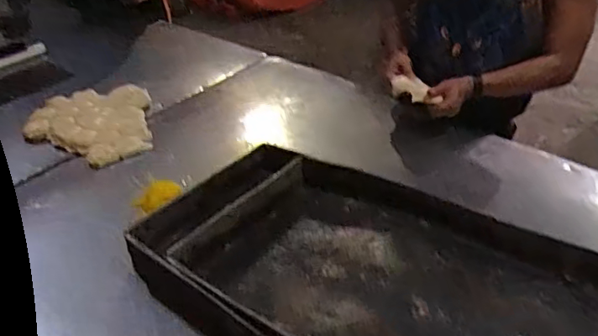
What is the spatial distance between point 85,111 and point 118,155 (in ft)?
0.56

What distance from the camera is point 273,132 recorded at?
4.118ft

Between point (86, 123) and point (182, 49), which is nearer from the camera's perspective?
point (86, 123)

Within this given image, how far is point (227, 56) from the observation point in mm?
1437

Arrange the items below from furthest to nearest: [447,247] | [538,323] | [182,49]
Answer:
[182,49], [447,247], [538,323]

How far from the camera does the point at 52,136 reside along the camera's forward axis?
3.636 ft

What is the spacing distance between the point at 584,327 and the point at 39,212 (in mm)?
848

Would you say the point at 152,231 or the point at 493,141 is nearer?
the point at 152,231

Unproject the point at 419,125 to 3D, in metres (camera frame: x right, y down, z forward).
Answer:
(0.267, -0.094, 1.249)

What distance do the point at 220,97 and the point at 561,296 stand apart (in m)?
0.80

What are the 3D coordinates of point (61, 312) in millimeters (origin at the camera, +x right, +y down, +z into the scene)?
(-334, 204, 794)

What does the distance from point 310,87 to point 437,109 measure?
31.6 cm

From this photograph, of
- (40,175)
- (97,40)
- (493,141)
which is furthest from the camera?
(97,40)

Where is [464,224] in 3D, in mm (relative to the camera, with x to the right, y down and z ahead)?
(260, 89, 885)

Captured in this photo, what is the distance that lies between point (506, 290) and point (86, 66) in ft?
4.42

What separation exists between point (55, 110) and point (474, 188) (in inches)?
34.35

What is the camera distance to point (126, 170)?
1020mm

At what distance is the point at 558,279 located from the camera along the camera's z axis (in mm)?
813

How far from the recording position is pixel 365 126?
4.148 feet

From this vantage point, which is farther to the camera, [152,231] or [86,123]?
[86,123]

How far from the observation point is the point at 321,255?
2.897 ft

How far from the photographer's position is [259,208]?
0.96 m

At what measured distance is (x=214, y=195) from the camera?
92.2 centimetres
